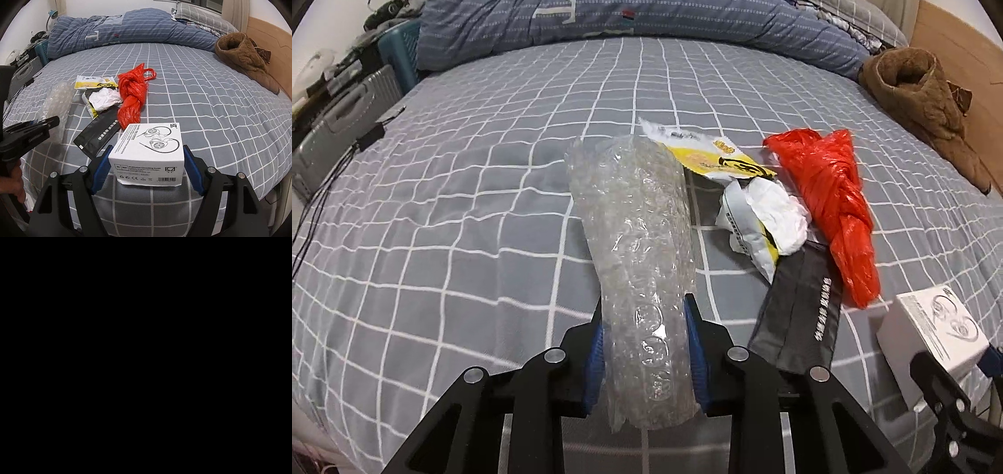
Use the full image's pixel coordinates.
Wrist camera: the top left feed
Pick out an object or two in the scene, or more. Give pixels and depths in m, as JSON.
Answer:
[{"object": "smooth cardboard box", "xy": [151, 145], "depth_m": 0.104}]

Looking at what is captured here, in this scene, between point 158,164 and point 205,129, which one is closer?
point 158,164

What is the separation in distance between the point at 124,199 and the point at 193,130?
0.155 m

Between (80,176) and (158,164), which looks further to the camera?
(158,164)

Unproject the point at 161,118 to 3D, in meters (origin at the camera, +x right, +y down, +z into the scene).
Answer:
(0.024, -0.002, 0.209)

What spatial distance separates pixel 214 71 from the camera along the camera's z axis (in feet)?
1.258

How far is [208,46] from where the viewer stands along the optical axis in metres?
0.645

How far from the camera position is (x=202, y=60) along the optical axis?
1.599 feet

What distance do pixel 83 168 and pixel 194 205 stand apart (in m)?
0.139

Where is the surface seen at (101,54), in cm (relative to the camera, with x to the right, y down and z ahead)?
(-27.3, -37.2, 53.2)

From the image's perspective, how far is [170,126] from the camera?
13.0 centimetres

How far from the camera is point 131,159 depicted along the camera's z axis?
91mm

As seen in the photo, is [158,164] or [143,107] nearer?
[158,164]

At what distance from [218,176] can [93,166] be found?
0.095 metres

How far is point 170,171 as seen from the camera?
90mm

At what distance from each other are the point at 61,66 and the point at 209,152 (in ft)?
2.646

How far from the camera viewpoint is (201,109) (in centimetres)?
22.5

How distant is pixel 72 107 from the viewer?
0.225m
